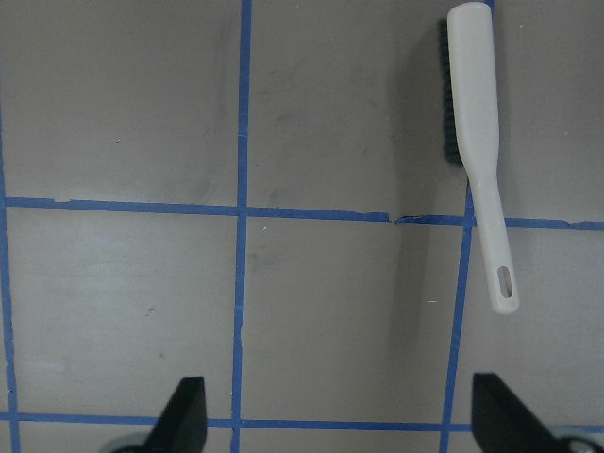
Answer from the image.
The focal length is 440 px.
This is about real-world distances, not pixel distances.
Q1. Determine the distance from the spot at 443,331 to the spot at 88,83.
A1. 17.8 inches.

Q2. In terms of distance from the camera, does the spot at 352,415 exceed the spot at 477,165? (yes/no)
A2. Yes.

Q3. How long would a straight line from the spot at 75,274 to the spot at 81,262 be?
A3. 0.6 inches.

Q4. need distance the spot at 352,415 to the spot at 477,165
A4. 12.0 inches.

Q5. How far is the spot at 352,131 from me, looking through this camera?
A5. 17.5 inches.

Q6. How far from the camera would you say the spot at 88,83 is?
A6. 16.9 inches.

